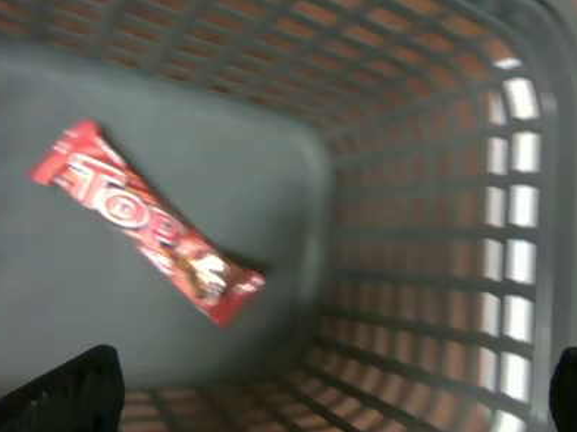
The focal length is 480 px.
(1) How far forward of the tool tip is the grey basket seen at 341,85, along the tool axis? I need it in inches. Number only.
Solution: 12
